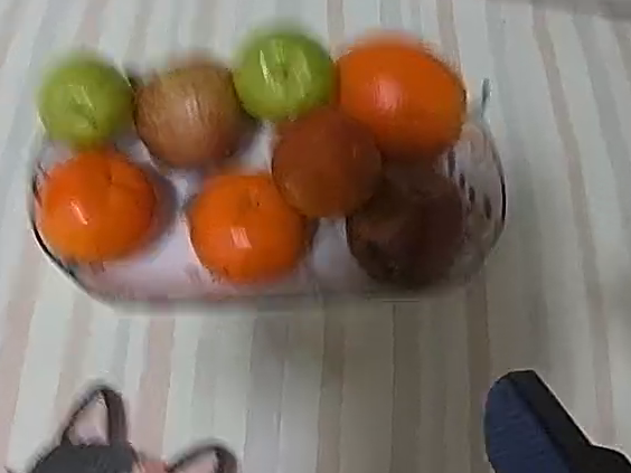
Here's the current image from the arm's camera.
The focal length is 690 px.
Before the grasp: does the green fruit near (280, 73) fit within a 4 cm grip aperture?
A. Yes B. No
B
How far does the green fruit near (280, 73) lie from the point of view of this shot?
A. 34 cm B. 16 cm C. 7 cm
A
